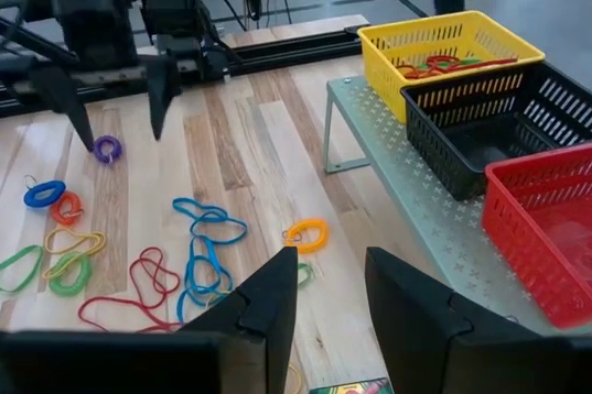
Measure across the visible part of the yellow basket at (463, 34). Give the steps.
Actual size: about 15.4 cm
Edges: (368, 82), (497, 23)
Size in pixels = sqrt((497 - 368)^2 + (82 - 23)^2) = 142 px
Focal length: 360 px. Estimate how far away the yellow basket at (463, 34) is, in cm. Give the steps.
Depth = focal length * actual size / size in pixels = 360 * 15.4 / 142 = 39.0 cm
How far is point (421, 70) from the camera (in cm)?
39.1
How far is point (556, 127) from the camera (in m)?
0.333
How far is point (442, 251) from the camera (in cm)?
26.9
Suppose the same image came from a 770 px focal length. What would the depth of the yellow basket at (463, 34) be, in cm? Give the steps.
Depth = focal length * actual size / size in pixels = 770 * 15.4 / 142 = 83.5 cm
